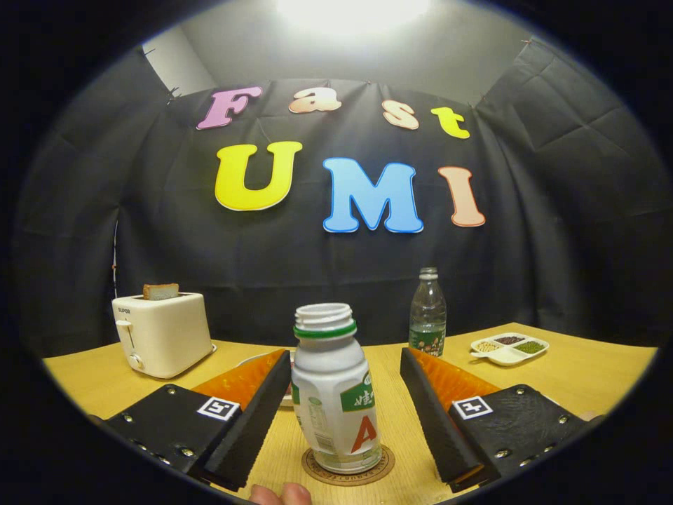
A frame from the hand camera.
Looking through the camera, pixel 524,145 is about 68.0 cm away.
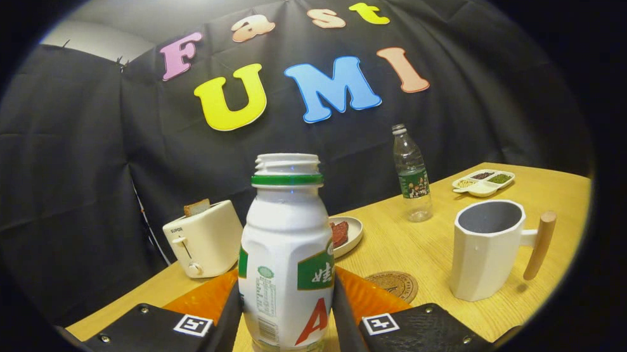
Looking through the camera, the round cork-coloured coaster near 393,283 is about 22.0 cm away.
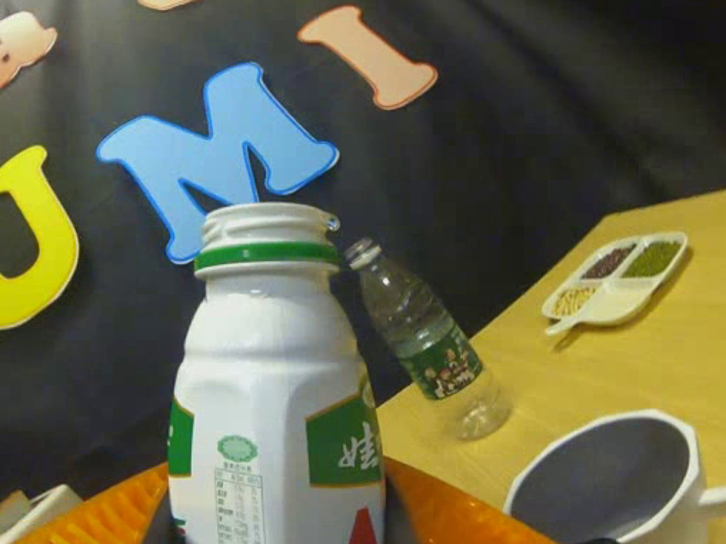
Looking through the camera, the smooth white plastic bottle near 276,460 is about 9.0 cm away.
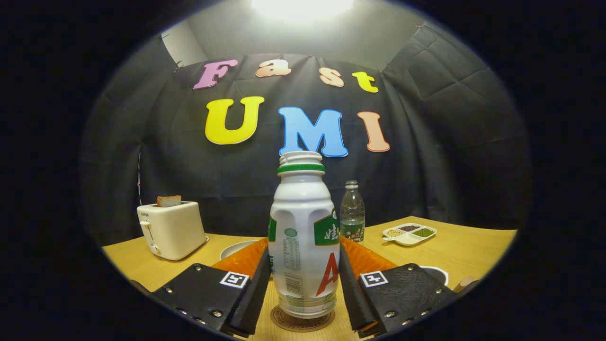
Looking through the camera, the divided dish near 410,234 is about 37.3 cm away.
